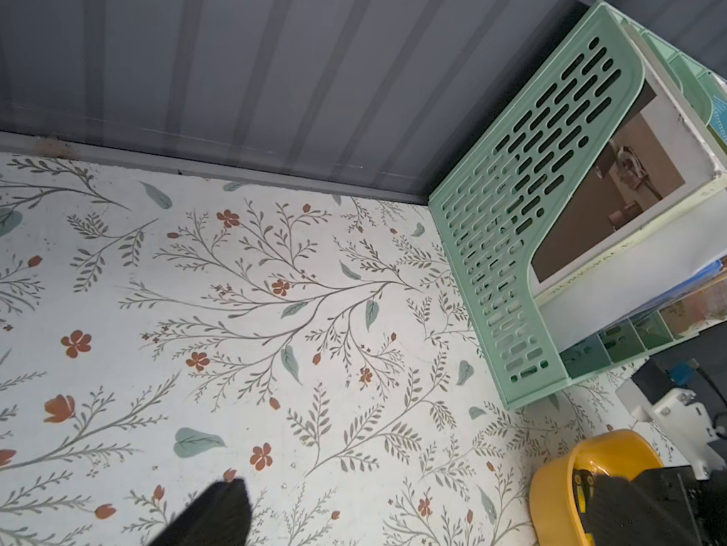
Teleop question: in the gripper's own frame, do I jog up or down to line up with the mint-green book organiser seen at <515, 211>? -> down
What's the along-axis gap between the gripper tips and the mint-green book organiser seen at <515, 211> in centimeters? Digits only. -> 34.2
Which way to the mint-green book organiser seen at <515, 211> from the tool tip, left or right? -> right
